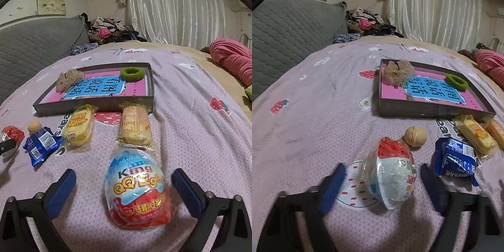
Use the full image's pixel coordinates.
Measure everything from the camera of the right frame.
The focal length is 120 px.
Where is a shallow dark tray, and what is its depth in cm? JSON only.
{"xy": [424, 110], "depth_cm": 20.7}
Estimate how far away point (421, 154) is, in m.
0.16
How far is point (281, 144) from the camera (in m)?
0.14
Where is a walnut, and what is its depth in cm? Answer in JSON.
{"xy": [415, 137], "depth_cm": 15.6}
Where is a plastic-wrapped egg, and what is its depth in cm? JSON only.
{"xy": [388, 174], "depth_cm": 9.3}
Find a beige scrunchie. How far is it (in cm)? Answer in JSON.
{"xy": [398, 71], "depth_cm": 26.5}
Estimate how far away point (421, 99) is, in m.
0.25
